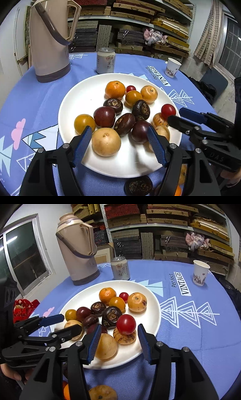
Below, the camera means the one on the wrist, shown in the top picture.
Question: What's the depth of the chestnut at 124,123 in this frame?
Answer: ~14.6 cm

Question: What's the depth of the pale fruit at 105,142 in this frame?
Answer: ~11.7 cm

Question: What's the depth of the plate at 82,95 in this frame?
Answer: ~21.3 cm

